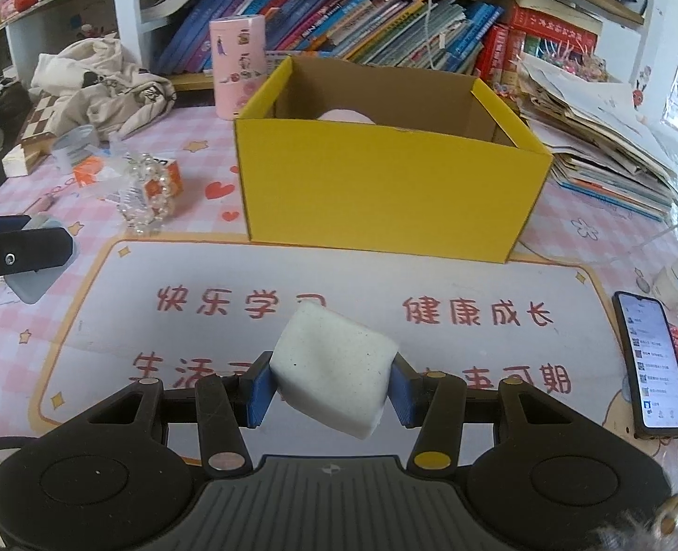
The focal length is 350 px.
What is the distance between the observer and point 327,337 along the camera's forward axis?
5.30 inches

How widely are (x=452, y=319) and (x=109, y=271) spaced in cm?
30.1

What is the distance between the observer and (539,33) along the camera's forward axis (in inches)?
18.66

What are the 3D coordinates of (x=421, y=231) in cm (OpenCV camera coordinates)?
(6.9, -3.6, 28.7)

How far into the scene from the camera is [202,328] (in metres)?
0.243

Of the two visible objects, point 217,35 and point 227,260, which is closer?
point 227,260

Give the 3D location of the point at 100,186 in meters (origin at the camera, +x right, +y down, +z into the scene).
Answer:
(-0.270, -0.102, 0.322)

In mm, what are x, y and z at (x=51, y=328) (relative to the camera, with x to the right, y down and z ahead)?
(-247, 46, 225)

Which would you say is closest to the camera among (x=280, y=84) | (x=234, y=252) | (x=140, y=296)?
(x=140, y=296)

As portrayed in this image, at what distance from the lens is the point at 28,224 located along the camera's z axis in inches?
5.53

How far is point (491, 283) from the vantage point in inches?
11.50

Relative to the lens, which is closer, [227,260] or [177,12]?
[227,260]

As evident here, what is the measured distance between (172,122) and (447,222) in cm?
46.7

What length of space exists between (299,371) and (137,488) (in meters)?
0.084

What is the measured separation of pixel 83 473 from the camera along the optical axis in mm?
43

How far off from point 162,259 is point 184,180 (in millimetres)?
130

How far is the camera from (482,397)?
0.085m

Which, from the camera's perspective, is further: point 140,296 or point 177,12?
point 177,12

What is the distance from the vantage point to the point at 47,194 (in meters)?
0.333

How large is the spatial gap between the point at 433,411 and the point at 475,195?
0.719 ft

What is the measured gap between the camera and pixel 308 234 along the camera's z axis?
0.295m

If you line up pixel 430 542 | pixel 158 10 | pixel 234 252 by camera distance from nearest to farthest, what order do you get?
1. pixel 430 542
2. pixel 234 252
3. pixel 158 10

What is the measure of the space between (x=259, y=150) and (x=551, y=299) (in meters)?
0.283
